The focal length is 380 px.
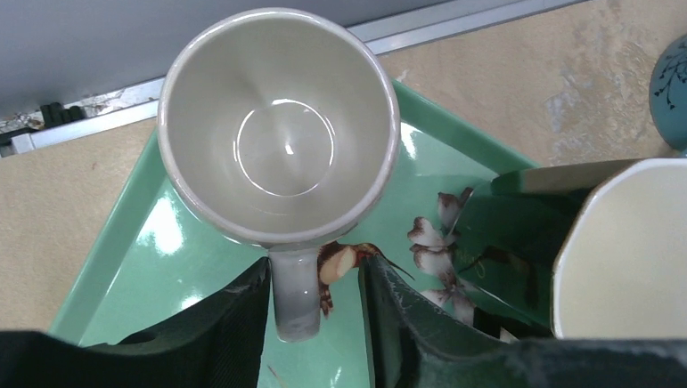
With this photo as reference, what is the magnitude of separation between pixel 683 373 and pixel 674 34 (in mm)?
302

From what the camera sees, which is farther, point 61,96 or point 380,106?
point 61,96

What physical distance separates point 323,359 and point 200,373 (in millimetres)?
163

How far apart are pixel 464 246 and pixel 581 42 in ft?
0.501

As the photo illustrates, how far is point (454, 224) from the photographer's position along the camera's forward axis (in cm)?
21.5

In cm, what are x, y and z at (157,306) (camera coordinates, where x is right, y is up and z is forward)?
(-10.1, -6.1, 20.6)

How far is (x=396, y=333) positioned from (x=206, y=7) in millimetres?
172

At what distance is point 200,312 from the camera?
0.297 ft

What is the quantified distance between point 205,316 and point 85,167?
0.161m

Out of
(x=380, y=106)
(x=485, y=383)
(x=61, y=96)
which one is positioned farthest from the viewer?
(x=61, y=96)

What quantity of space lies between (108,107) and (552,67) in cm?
26.8

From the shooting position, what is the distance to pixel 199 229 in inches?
8.15

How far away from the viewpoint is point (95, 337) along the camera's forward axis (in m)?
0.202

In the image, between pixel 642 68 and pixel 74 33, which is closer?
pixel 74 33

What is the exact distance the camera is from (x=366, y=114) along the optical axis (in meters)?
0.136

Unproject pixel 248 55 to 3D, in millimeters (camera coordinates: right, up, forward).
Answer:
(-31, 45, 126)

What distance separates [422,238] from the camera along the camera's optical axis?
222 millimetres

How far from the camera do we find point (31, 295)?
0.200 meters

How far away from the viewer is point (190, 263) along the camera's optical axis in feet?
0.680

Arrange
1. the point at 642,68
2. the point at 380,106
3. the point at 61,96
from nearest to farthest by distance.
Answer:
the point at 380,106
the point at 61,96
the point at 642,68

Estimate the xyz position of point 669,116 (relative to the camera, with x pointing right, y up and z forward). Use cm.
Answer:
(19.9, 4.8, 23.2)

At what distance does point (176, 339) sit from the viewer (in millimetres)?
72
